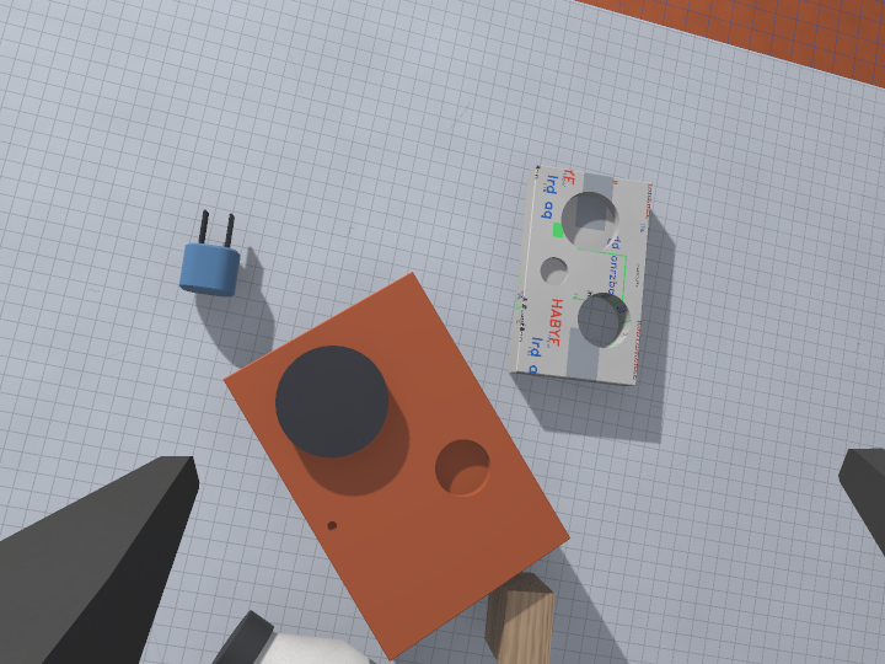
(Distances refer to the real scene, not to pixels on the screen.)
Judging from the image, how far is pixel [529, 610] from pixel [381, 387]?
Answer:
5.0 in
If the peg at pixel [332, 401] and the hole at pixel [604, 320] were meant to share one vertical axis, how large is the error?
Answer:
5.8 in
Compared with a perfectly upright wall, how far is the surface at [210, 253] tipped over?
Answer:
89 deg
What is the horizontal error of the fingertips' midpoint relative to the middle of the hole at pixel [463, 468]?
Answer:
1.5 in
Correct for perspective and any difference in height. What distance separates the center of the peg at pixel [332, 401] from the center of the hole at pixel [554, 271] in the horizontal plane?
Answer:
5.2 in
